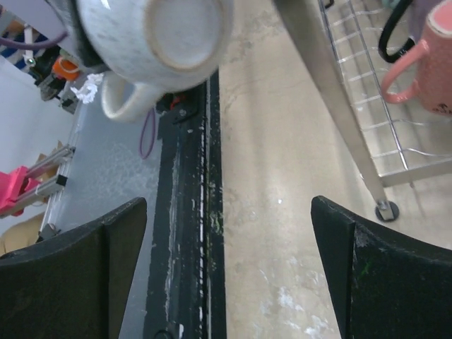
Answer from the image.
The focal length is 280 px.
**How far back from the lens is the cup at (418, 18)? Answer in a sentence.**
Relative to the camera, the cup at (418, 18) sits at a depth of 260 millimetres.

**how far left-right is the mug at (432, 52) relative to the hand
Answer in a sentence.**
With respect to the gripper tips, the lateral displacement of the mug at (432, 52) is 164 millimetres right.

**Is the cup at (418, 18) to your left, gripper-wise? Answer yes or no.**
no

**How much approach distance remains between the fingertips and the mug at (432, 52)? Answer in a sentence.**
In the gripper's forward direction, the gap from the tips to the mug at (432, 52) measures 132 millimetres.

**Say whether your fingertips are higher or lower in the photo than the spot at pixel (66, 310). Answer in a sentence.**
In the photo, the fingertips appear higher than the spot at pixel (66, 310).

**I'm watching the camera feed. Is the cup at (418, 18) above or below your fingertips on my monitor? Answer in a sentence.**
In the 2D image, the cup at (418, 18) is above the fingertips.

